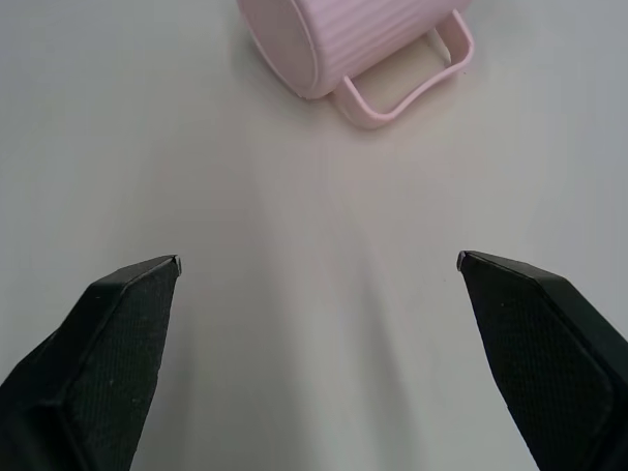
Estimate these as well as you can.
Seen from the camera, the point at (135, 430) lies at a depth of 2.8 inches.
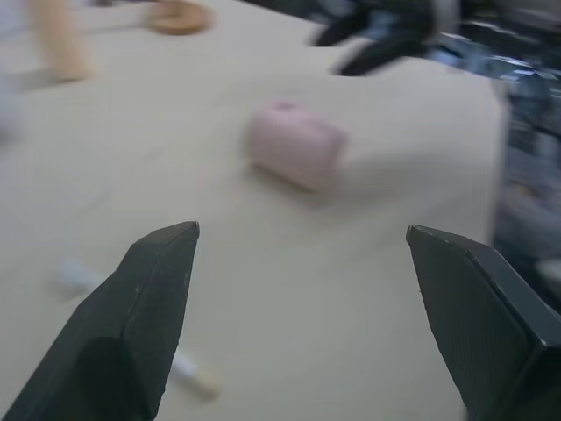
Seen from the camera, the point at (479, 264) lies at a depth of 2.8 inches.
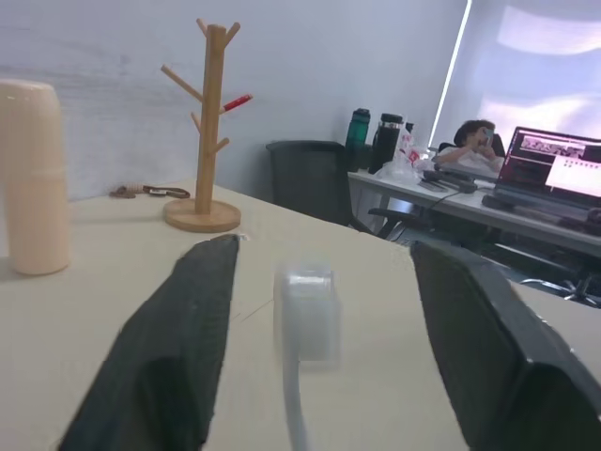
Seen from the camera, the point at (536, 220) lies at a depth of 47.7 inches.
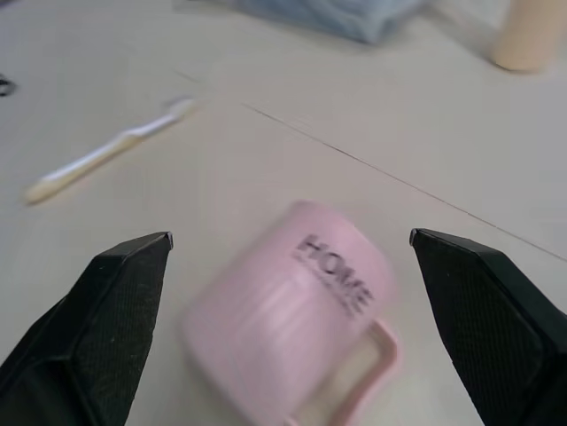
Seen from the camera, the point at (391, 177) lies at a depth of 11.4 inches.
